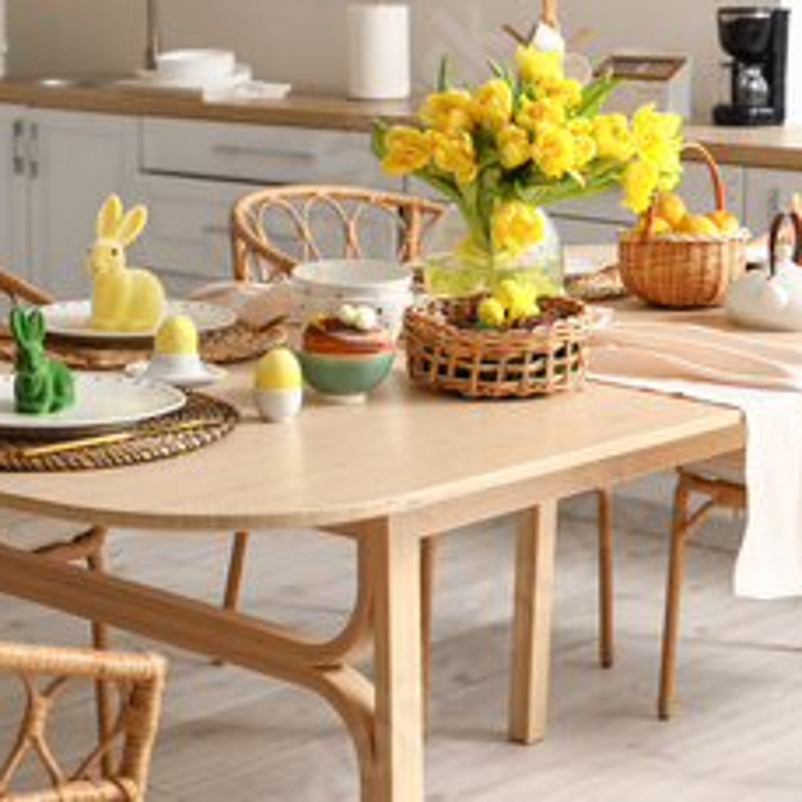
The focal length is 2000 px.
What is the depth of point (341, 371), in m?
1.83
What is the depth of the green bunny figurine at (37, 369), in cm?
170.2
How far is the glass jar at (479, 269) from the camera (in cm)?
211.0
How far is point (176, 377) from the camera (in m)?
1.87
